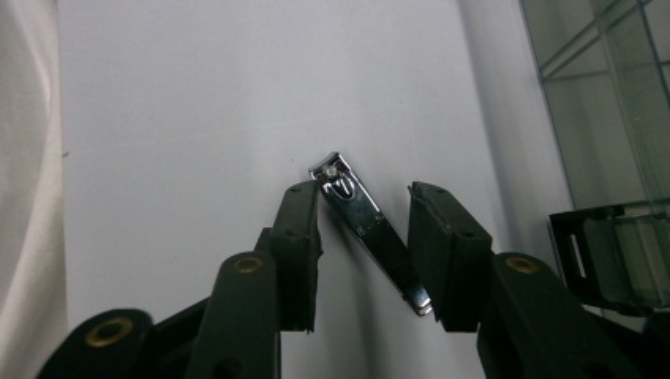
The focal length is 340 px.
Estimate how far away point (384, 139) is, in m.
0.12
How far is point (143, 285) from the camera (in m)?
0.11
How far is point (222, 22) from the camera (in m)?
0.12
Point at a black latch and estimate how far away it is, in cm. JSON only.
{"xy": [593, 255], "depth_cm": 8.8}
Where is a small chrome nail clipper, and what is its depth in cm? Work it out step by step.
Position in the image: (372, 229)
Edge pixels: (363, 245), (390, 224)
Size in pixels = √((390 − 363)² + (245 − 224)²) = 34 px
Real size ≈ 1.0 cm
Distance = focal length × real size ÷ size in pixels = 340 × 1.0 ÷ 34 = 10.0 cm
